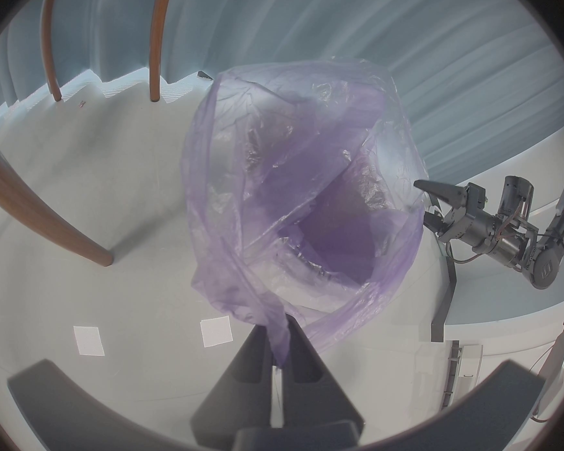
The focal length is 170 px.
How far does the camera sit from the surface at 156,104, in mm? 322
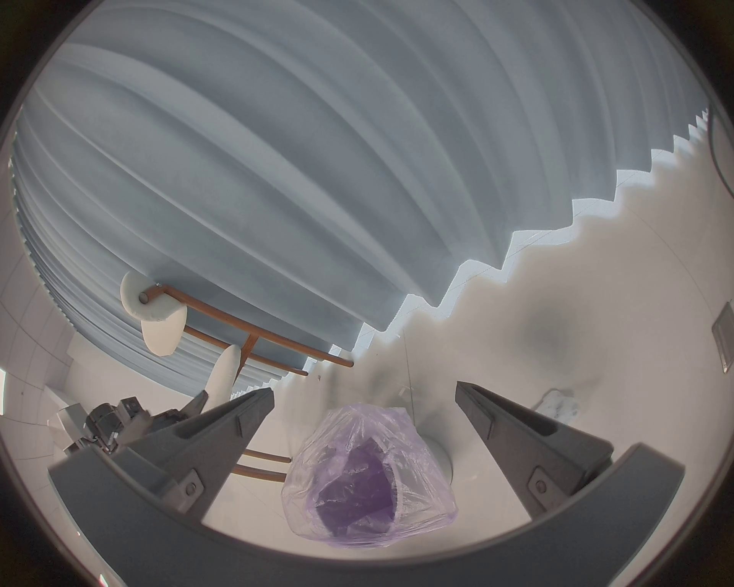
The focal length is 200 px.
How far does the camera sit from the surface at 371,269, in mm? 570
